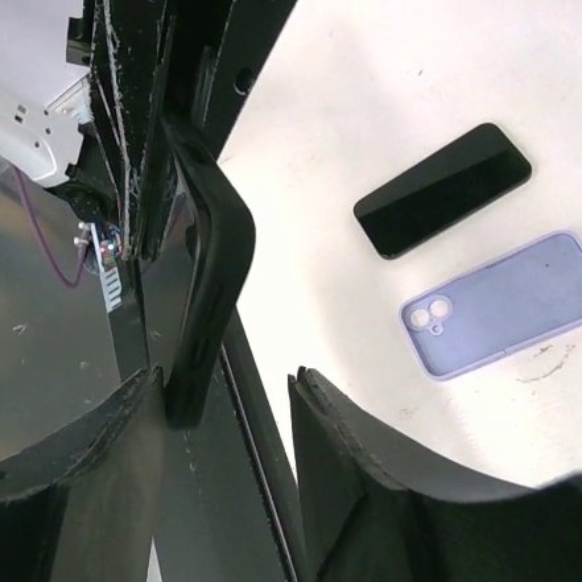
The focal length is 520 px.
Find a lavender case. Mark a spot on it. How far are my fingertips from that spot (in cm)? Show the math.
Where the fingertips would meet: at (229, 379), depth ≈ 14.9 cm
Lavender case: at (541, 291), depth ≈ 40.5 cm
Forward = object depth − fingertip depth = 40.5 − 14.9 = 25.6 cm
Right of the fingertips ≈ 24.5 cm
Down from the fingertips ≈ -3.9 cm
Straight-line distance = √(forward² + right² + down²) = √(25.6² + 24.5² + (-3.9)²) = 35.6 cm
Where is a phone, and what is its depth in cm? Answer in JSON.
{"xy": [479, 165], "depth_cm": 45.2}
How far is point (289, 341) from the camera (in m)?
0.50
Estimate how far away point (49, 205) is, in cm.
73.4
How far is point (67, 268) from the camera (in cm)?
67.9
